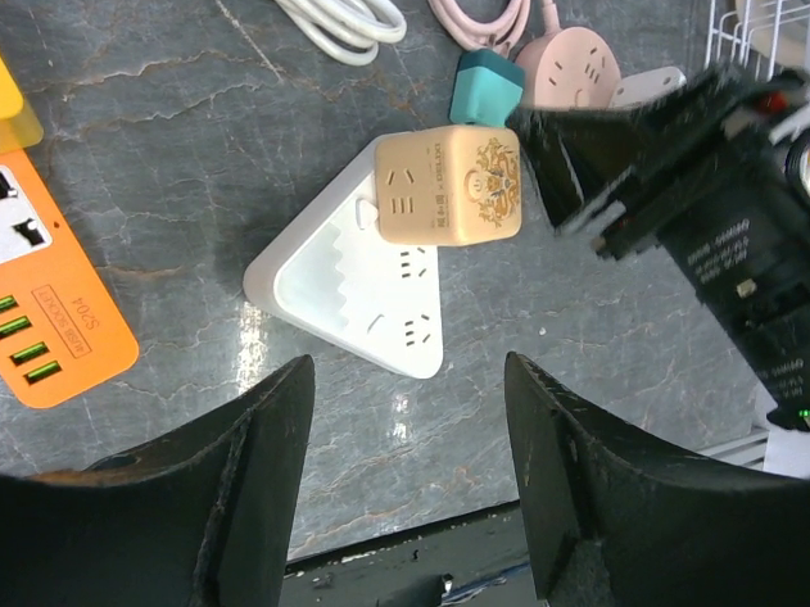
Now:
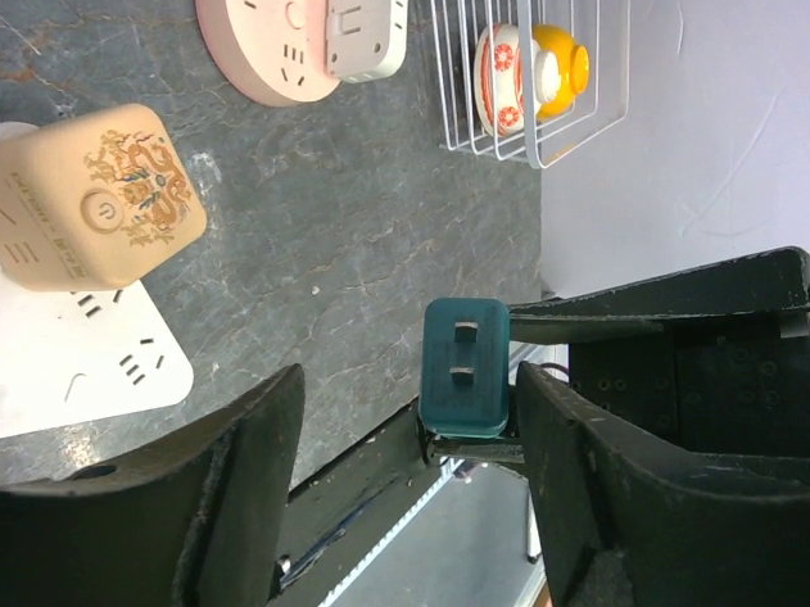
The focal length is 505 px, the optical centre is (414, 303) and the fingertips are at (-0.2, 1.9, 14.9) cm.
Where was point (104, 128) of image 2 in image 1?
[492, 135]
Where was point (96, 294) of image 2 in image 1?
[417, 261]
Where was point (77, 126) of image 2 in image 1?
[475, 127]
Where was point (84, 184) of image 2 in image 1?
[471, 163]
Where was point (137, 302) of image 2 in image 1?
[430, 283]
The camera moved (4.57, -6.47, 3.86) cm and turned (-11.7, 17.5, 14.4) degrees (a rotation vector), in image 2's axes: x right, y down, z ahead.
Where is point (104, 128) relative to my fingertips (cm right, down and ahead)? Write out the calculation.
In image 1: (492, 135)
Lens distortion: small
With the camera's turn undone = (492, 135) rotated by (11.7, -17.5, -14.4) degrees = (274, 12)
Parallax in x = 274 - 104 = 170 px
Pixels from centre = 274 - 414 = -140 px
Depth = (focal length × move right - pixels from centre × move ahead) / parallax = (505 × 4.57 - (-140) × 3.86) / 170 = (2307.85 - (-540.4)) / 170 = 2848.25 / 170 = 16.8 cm
Right of the camera ≈ -10.5 cm
Down from the camera ≈ -5.9 cm
From the fingertips = (right, down, depth) - fingertips = (-10.5, -5.9, 16.8) - (-0.2, 1.9, 14.9) = (-10.3, -7.8, 1.9) cm
Between the fingers? no
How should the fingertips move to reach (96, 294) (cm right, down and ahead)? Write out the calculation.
In image 1: (417, 261)
Lens distortion: small
With the camera's turn undone = (417, 261) rotated by (11.7, -17.5, -14.4) degrees = (230, 170)
Parallax in x = 230 - 96 = 134 px
Pixels from centre = 230 - 414 = -184 px
Depth = (focal length × move right - pixels from centre × move ahead) / parallax = (505 × 4.57 - (-184) × 3.86) / 134 = (2307.85 - (-710.24)) / 134 = 3018.09 / 134 = 22.5 cm
Right of the camera = (x - centre x) × depth / focal length = (96 - 414) × 22.5 / 505 = -14.2 cm
Down from the camera = (y - centre y) × depth / focal length = (294 - 303) × 22.5 / 505 = -0.4 cm
From the fingertips = (right, down, depth) - fingertips = (-14.2, -0.4, 22.5) - (-0.2, 1.9, 14.9) = (-14.0, -2.3, 7.6) cm
Between the fingers? no
